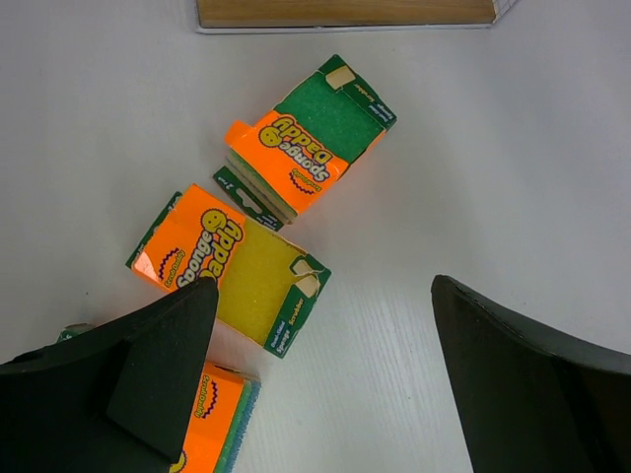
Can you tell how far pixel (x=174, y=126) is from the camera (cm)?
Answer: 31.0 centimeters
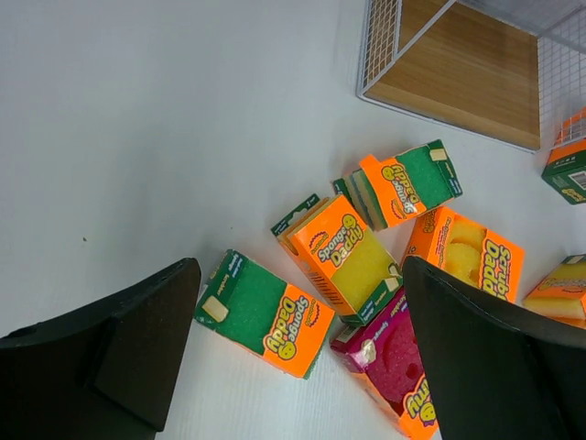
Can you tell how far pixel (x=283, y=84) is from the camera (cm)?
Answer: 41.9 centimeters
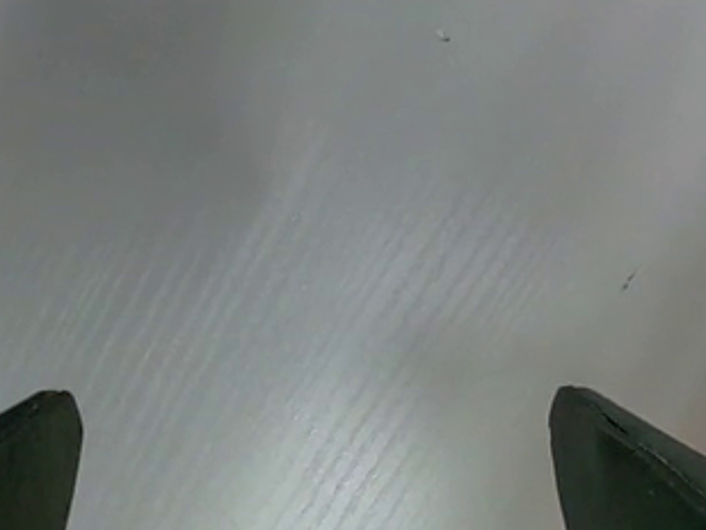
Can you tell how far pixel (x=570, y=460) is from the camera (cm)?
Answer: 14.0 centimeters
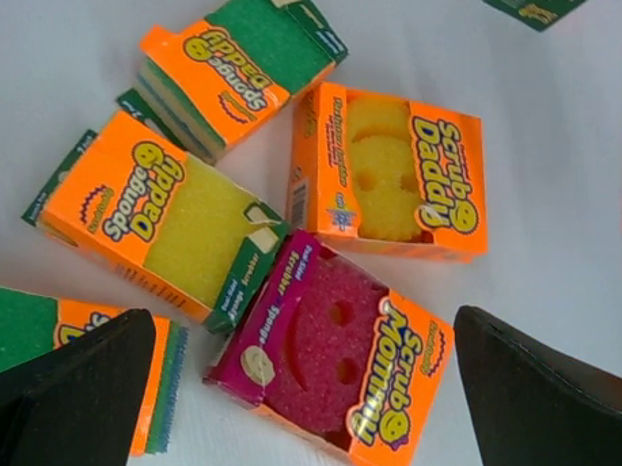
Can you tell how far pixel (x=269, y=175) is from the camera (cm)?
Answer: 36.6 centimeters
